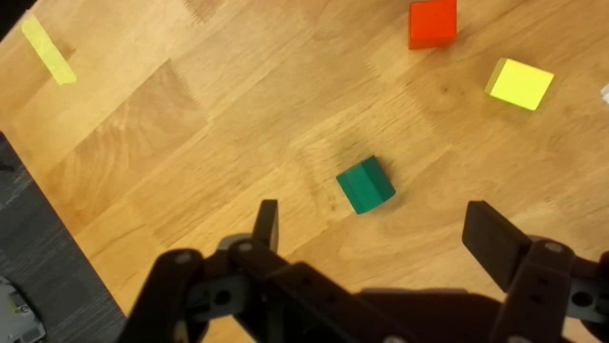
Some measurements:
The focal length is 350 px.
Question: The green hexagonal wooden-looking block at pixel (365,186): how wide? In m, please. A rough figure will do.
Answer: 0.04 m.

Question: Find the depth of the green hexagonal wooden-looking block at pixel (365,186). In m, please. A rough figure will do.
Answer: 0.28 m.

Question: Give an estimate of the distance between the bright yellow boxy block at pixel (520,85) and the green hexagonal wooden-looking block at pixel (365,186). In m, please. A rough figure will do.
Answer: 0.14 m.

